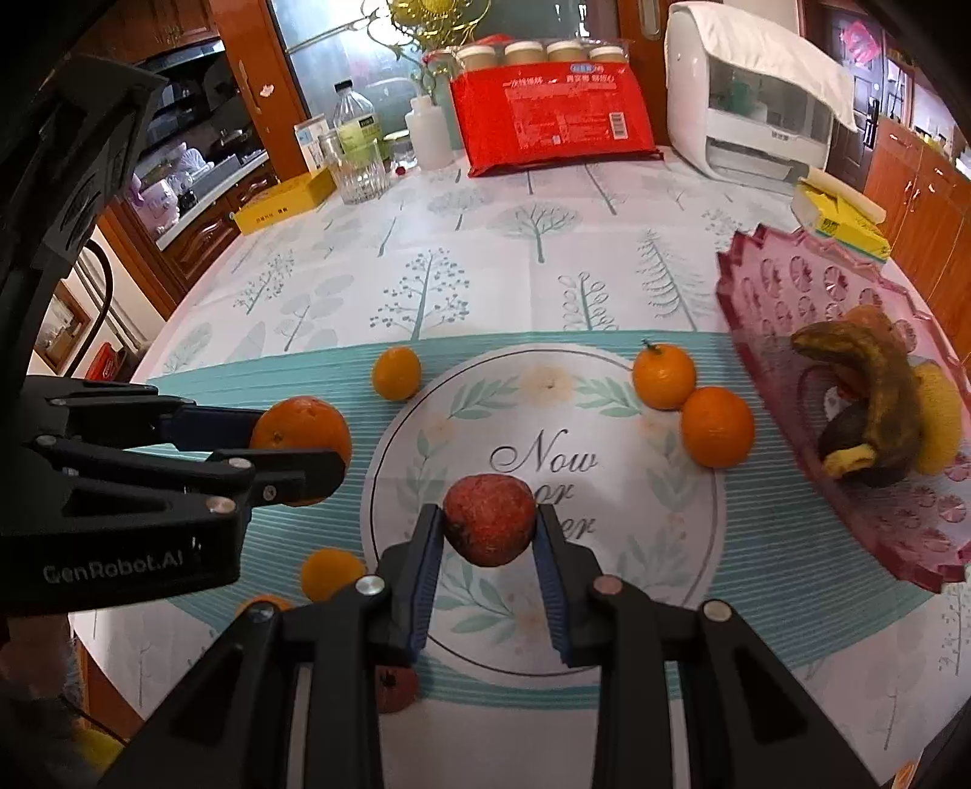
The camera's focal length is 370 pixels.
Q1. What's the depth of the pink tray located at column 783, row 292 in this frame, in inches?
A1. ~7.9 inches

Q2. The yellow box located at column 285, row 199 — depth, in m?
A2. ~0.484 metres

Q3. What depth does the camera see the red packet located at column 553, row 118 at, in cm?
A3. ~37.0 centimetres

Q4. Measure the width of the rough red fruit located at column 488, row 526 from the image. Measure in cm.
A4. ~2.9 centimetres

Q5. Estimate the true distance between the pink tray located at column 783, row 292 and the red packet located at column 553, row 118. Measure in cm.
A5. ~37.5 centimetres

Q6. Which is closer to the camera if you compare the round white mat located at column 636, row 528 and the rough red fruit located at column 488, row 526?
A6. the rough red fruit

